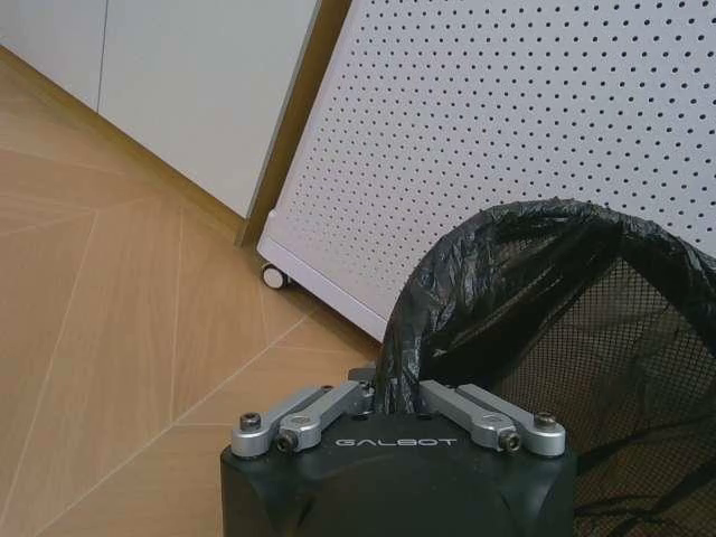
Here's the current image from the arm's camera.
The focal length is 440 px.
Pixel [247, 385] from pixel [217, 69], distance in mm?
=> 490 millimetres
Pixel [271, 35] from pixel [298, 161], distance in mm?
=> 181 millimetres
Pixel [222, 303] from pixel [132, 157], distance in mm?
=> 430 millimetres
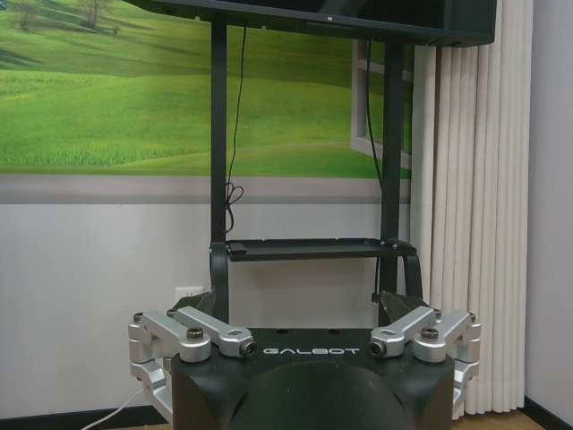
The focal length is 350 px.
Pixel [20, 245] from pixel [544, 301], distance in mm?
=> 1562 millimetres
Pixel [288, 320] from pixel [149, 109], distance in mm?
=> 770 millimetres
Pixel [489, 191] from pixel [336, 314], distance in mm?
=> 614 millimetres
